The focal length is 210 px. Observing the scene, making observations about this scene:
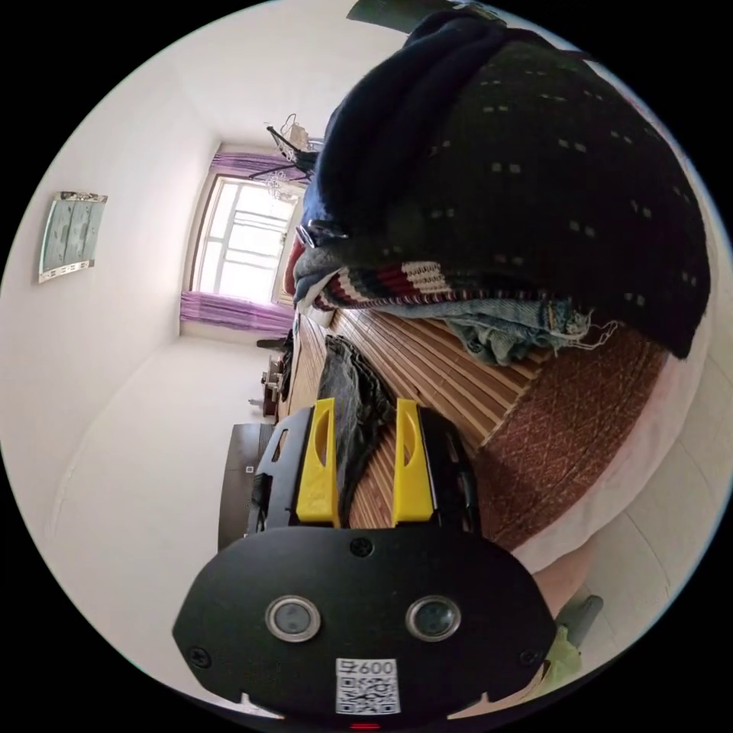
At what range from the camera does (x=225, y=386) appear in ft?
10.358

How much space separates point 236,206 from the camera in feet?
9.716

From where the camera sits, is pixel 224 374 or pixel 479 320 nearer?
pixel 479 320

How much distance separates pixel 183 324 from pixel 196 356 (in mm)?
1091

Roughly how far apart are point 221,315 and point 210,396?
1.937 m

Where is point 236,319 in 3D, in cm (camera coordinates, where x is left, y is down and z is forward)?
(276.6, -115.5, 395.1)

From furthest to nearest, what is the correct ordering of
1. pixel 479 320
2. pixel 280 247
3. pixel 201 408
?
pixel 280 247 → pixel 201 408 → pixel 479 320

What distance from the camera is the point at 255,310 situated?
397.7 centimetres

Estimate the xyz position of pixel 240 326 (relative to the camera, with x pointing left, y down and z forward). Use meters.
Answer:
(2.706, -1.024, 4.061)

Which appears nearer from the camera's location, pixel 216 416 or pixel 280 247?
pixel 216 416

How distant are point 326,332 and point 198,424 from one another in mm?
2904

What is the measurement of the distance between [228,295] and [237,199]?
79.02 inches

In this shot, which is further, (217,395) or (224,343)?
(224,343)

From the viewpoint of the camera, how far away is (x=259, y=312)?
158.73 inches

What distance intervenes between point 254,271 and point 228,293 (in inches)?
29.39

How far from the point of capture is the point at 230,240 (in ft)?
10.877

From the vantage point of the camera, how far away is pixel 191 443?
2091mm

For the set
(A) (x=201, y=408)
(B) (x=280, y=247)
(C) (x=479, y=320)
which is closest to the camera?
(C) (x=479, y=320)

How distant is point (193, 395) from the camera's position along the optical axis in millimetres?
2687

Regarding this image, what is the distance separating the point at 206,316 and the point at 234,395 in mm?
2081

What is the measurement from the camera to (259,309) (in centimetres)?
400.0

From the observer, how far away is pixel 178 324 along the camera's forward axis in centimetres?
350.5

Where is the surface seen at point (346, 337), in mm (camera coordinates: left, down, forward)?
(48, -83, 472)
